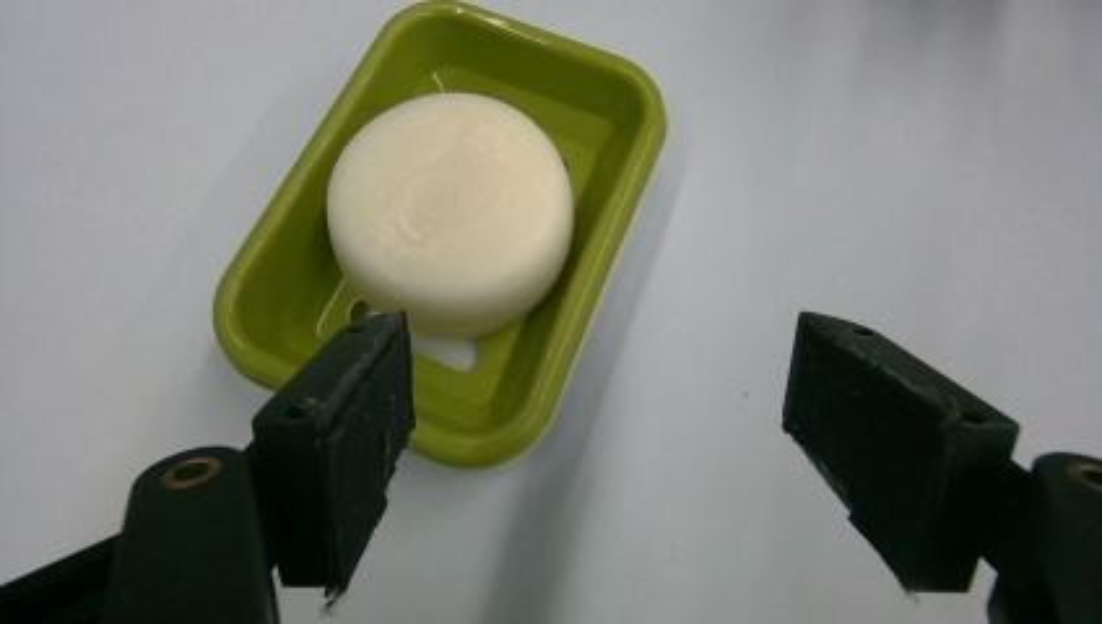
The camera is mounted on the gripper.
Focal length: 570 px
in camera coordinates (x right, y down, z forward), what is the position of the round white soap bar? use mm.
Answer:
-27, -33, 146
